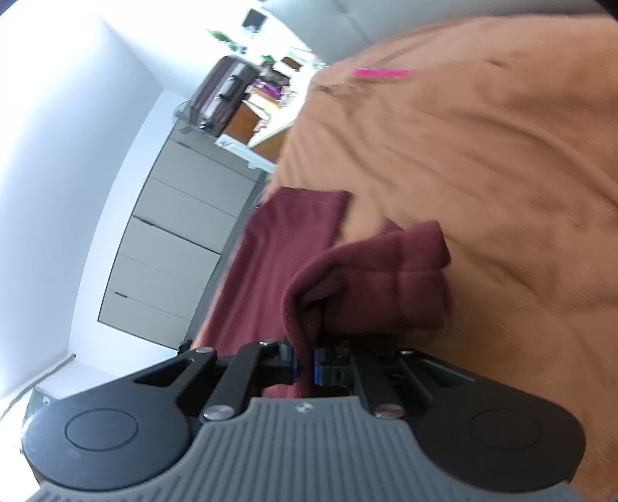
### what is distance of the surface at (279,83) to the camera
I'd say 113 centimeters.

### what is distance of the surface at (107,351) to the camera
I'd say 270 centimeters.

### what is distance of the surface at (208,263) to the camera
I'd say 298 centimeters.

### what is distance of the surface at (109,175) to the camera
I'd say 224 centimeters.

### what is distance of the surface at (68,294) to the camera
I'd say 229 centimeters.

### what is distance of the surface at (435,150) to the camera
I'd say 24 centimeters.

### Estimate, in the real 3D scene, the distance from the surface at (109,175) to the surface at (68,294).
My estimate is 135 centimeters.

### Depth of the surface at (159,294) from the viewer?
That's 283 centimeters.

